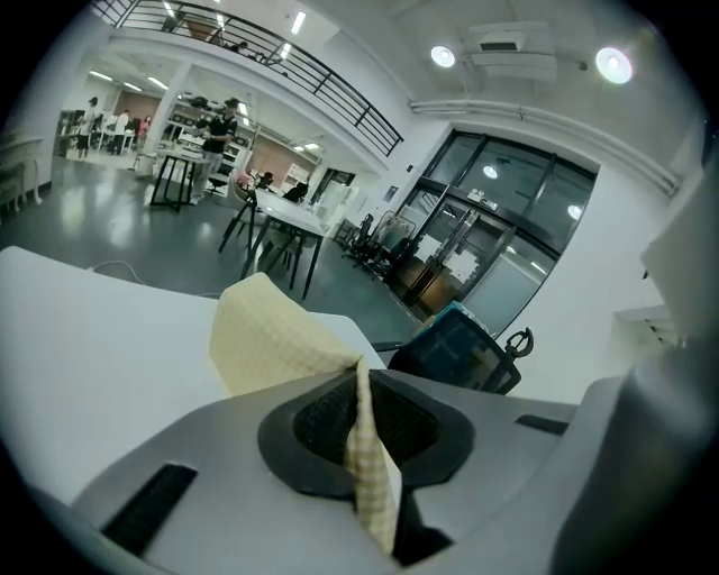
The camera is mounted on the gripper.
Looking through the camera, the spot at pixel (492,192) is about 9 feet away.
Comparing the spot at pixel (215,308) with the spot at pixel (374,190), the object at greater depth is the spot at pixel (374,190).
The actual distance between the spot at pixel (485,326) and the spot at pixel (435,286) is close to 4 feet.
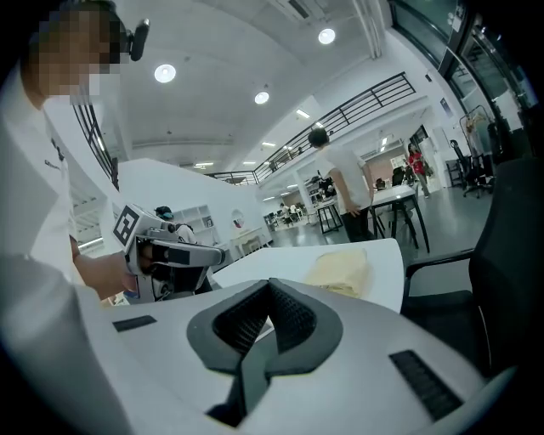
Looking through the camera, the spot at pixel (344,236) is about 9 feet away.
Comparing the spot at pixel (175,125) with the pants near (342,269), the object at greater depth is the spot at pixel (175,125).
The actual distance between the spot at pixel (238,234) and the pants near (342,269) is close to 12 feet.
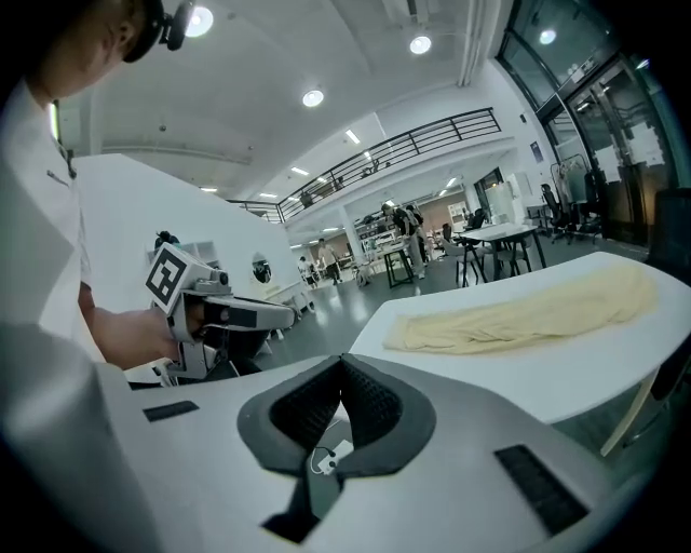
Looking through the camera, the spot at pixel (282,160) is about 19 feet away.
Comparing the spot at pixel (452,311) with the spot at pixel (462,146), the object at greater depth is the spot at pixel (462,146).
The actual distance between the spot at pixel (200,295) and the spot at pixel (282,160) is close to 25 feet.
